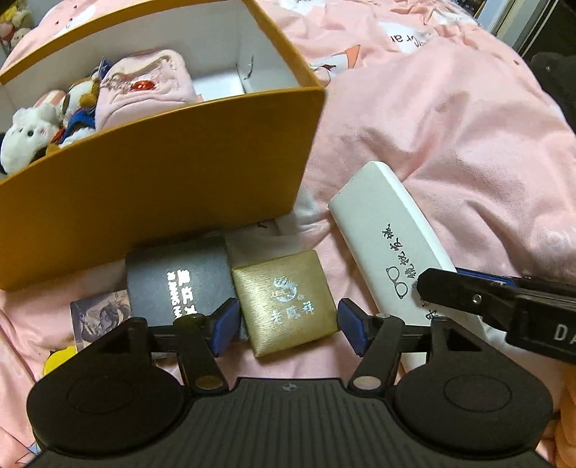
In the real scene, the grey case located at x=176, y=277 and the picture card located at x=97, y=317 are separated by 2.8 inches, point to point.
As for the pink pouch located at x=144, y=86 and the spot at pixel x=306, y=337, the farther away is the pink pouch located at x=144, y=86.
The vector from the gold box located at x=284, y=299 to the spot at pixel x=279, y=42 has a length of 6.3 inches.
From the pink pouch located at x=144, y=86 to the pink duvet located at x=450, y=126 it is 9.5 inches.
